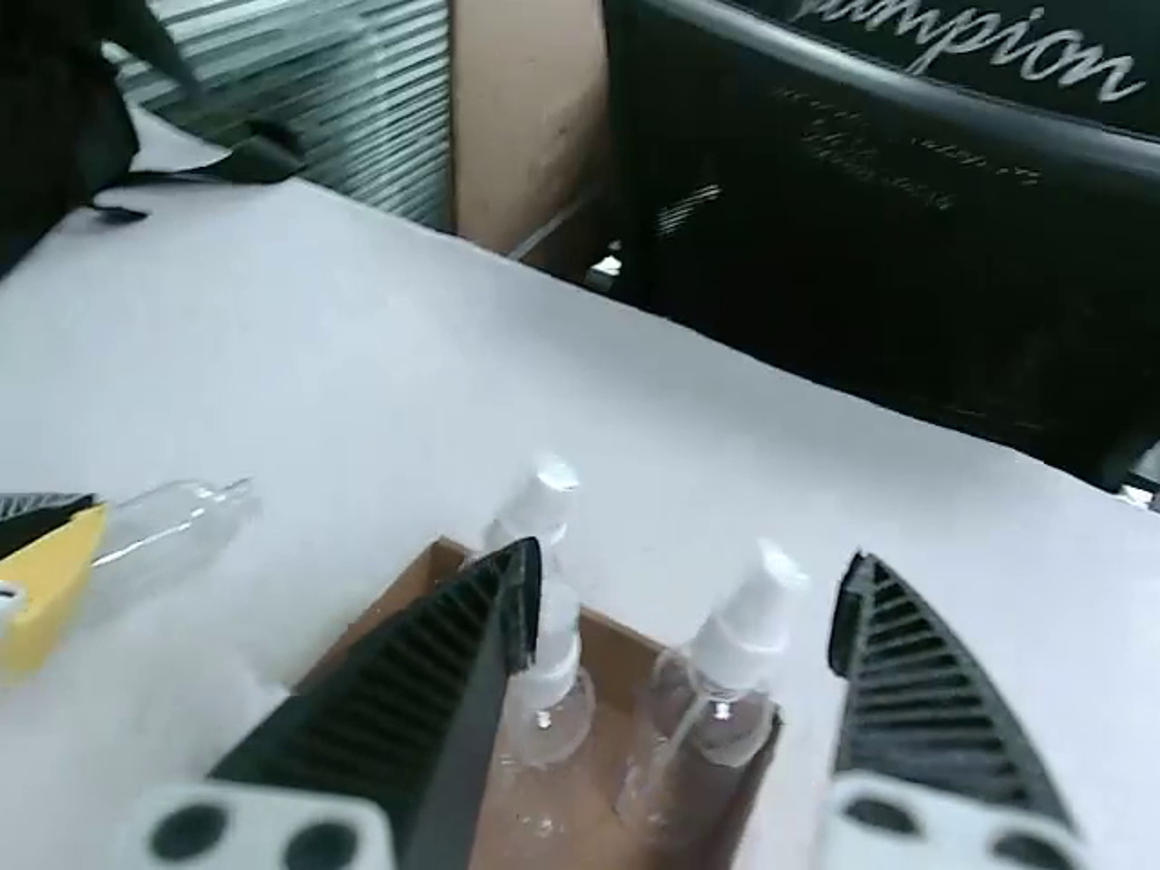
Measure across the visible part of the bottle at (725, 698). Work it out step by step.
Real size ≈ 4.2 cm
Opposite edges: (653, 669), (774, 718)
Size in the image = √((774 - 653)² + (718 - 669)²) = 131 px
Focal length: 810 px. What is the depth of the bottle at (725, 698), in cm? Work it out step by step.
Distance from the camera = focal length × real size / size in the image = 810 × 4.2 / 131 = 26.0 cm
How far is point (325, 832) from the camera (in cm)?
7.1
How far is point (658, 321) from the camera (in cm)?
53.7
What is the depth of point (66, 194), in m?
0.568
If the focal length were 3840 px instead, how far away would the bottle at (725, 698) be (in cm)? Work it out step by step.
Distance from the camera = focal length × real size / size in the image = 3840 × 4.2 / 131 = 123.1 cm
